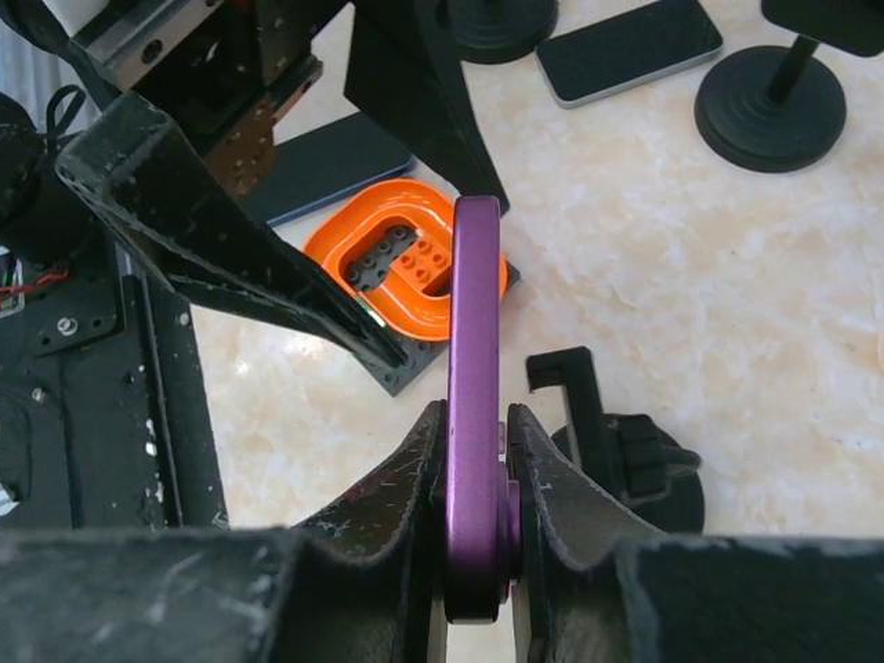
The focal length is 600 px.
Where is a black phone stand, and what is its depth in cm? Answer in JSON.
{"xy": [770, 100], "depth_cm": 45.2}
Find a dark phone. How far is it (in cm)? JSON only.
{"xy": [851, 35], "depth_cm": 31.1}
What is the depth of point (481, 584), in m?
0.082
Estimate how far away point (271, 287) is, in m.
0.168
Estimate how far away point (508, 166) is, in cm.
47.5
